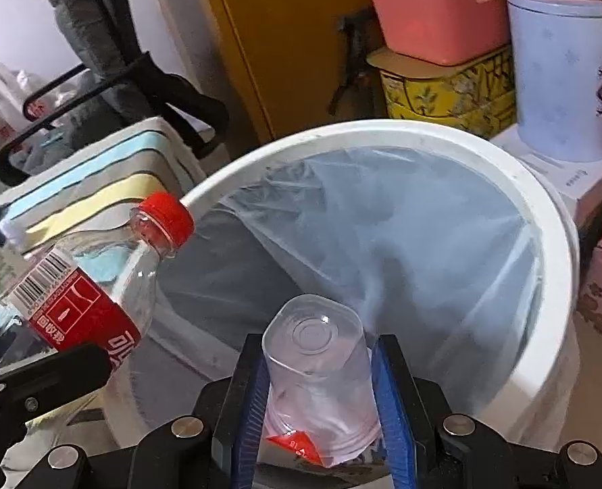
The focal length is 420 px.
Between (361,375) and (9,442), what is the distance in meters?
0.119

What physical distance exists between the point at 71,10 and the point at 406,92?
55.4 centimetres

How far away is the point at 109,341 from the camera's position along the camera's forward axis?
14.9 centimetres

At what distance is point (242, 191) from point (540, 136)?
509mm

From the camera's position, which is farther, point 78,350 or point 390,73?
point 390,73

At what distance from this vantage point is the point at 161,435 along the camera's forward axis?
7.4 centimetres

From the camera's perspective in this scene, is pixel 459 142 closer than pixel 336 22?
Yes

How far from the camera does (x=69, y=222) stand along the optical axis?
1.169 feet

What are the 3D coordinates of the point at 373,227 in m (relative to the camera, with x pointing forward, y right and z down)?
(0.299, 0.052, -0.013)

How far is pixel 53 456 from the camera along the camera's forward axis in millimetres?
64

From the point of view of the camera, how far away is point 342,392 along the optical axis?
0.131 meters

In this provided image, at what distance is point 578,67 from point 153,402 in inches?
23.47

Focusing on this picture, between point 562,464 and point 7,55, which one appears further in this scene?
point 7,55

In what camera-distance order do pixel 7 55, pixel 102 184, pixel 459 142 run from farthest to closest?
pixel 7 55, pixel 102 184, pixel 459 142

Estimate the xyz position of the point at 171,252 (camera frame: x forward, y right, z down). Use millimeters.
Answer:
(191, -62, 4)

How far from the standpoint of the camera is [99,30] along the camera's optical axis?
1.704 ft

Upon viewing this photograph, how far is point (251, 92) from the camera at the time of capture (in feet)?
2.261

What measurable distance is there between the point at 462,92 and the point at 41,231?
2.028 feet

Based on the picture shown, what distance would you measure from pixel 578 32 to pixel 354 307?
453 mm

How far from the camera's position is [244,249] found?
30.3cm

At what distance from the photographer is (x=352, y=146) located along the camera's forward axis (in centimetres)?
27.1

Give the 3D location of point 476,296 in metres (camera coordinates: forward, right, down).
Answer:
(0.223, 0.101, 0.030)

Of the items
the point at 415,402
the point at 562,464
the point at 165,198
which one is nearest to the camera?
the point at 562,464
